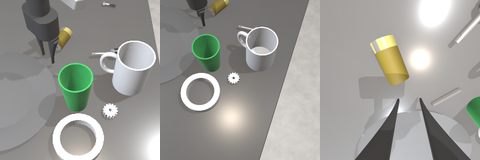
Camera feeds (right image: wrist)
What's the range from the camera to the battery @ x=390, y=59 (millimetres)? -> 108mm.
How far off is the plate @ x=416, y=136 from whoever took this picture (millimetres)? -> 188mm.
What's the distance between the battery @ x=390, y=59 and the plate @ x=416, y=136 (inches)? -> 7.1in.
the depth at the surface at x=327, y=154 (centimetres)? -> 23.6cm.
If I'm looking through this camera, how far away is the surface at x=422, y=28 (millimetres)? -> 120mm.
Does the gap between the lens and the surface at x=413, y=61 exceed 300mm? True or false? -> False.
